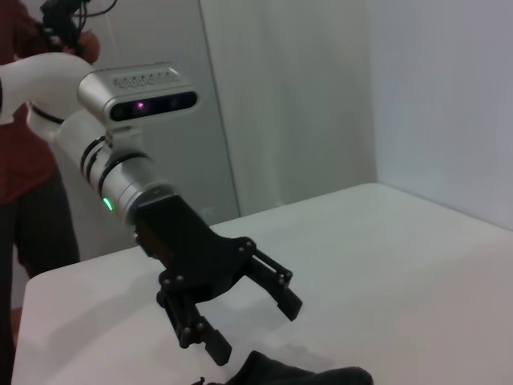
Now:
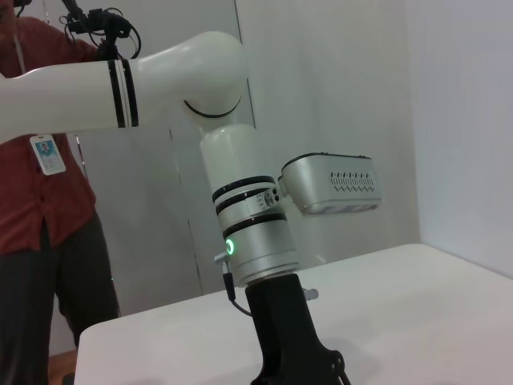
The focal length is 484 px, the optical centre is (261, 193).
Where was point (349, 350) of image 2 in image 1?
[301, 288]
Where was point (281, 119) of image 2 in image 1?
[240, 61]
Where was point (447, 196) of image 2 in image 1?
[402, 134]
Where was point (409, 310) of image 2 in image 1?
[362, 248]
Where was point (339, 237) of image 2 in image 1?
[299, 181]
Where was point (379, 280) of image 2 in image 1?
[334, 220]
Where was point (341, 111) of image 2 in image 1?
[299, 51]
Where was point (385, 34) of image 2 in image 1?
out of view
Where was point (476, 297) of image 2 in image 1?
[427, 233]
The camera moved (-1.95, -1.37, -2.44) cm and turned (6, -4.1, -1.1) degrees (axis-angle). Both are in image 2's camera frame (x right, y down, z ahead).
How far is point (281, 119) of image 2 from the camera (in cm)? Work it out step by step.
Match in image 1: (240, 61)
Lens distortion: small
Corrected for the turn = (240, 61) rotated by (-6, 4.1, 1.1) degrees = (277, 114)
Parallax in y = 114 - 119 = -5 px, too small to triangulate
Estimated depth ≈ 181.8 cm
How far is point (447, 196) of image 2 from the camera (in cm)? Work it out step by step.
Match in image 1: (402, 134)
Lens distortion: small
Corrected for the turn = (402, 134) rotated by (-6, 4.1, 1.1) degrees = (440, 187)
Parallax in y = 187 - 196 = -9 px, too small to triangulate
Estimated depth ≈ 77.3 cm
